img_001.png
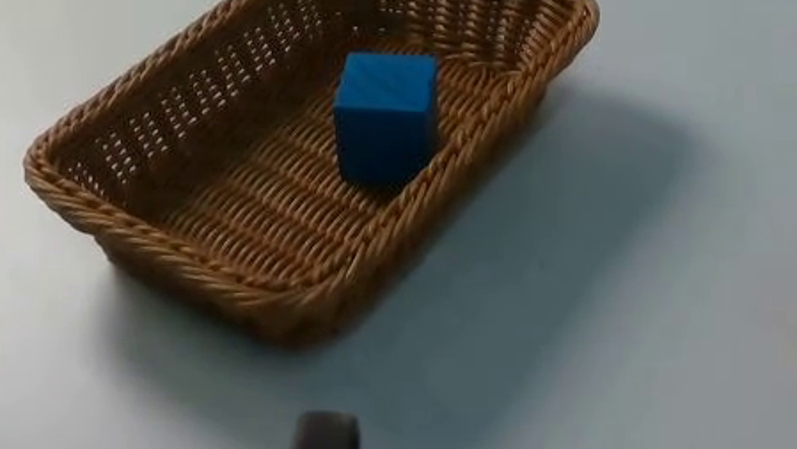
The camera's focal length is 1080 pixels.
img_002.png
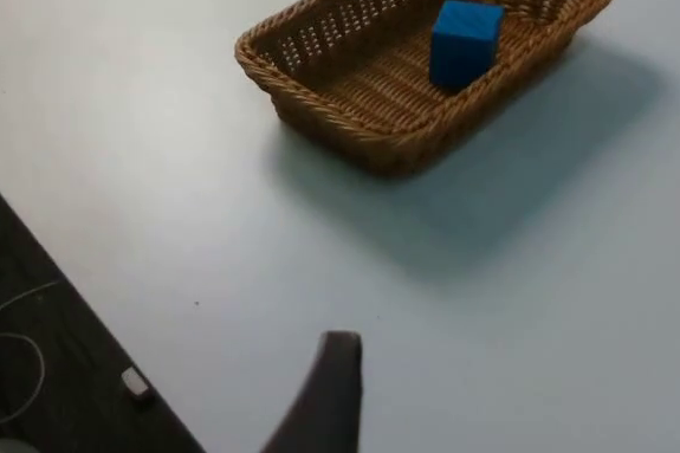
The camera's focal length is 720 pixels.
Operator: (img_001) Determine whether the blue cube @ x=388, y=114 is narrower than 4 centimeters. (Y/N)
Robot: N
